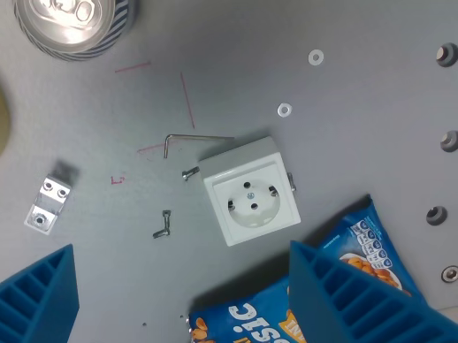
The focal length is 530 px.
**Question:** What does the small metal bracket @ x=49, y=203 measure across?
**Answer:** Approximately 2.2 centimetres

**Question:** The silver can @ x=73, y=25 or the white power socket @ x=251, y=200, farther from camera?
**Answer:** The white power socket

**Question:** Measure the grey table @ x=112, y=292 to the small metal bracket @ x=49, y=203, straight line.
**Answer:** Approximately 11.1 centimetres

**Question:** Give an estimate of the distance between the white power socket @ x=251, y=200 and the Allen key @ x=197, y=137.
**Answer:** Approximately 6.8 centimetres

